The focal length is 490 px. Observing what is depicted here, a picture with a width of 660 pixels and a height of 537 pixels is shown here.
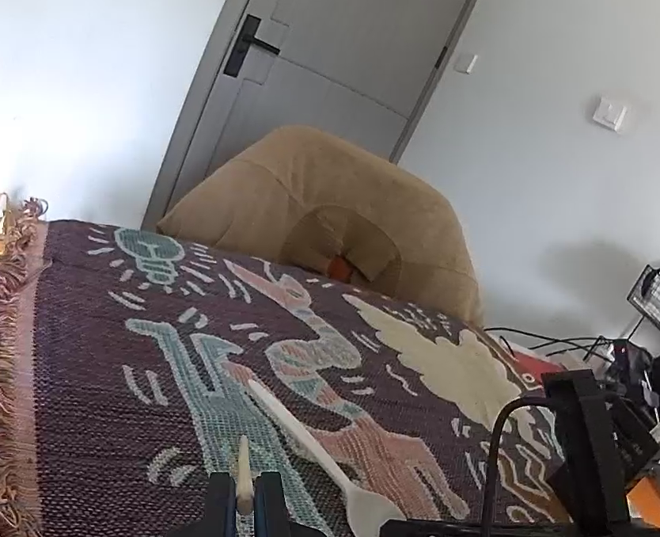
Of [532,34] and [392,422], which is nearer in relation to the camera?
[392,422]

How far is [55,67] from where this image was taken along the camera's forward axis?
1338mm

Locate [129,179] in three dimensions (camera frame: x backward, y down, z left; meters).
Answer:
(-1.637, -0.342, 0.702)

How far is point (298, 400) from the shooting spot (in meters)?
0.372

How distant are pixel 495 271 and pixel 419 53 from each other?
945mm

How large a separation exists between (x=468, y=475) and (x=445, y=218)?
572 mm

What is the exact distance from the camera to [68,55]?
134.0cm

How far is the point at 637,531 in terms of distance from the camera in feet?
0.596

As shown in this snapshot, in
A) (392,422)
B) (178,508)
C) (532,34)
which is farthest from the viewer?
(532,34)

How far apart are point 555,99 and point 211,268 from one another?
133.6 cm

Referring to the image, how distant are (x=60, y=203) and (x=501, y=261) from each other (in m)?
1.504

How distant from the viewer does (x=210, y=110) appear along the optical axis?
1.632 m

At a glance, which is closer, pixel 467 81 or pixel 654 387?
pixel 654 387

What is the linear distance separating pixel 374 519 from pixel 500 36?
1814 millimetres

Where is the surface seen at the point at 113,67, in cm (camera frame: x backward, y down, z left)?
(-142.7, -70.5, 67.8)

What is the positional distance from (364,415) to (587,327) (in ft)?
3.229

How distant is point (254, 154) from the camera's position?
0.765 meters

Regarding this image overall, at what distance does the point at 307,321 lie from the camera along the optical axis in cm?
50.6

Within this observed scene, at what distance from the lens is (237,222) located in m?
0.724

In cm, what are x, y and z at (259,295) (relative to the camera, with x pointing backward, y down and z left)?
(-50.6, 2.8, 7.3)

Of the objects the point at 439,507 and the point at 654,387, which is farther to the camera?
the point at 654,387

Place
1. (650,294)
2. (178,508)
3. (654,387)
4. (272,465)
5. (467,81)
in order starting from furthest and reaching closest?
(467,81) > (650,294) > (654,387) > (272,465) > (178,508)

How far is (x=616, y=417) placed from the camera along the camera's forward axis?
42.2 cm
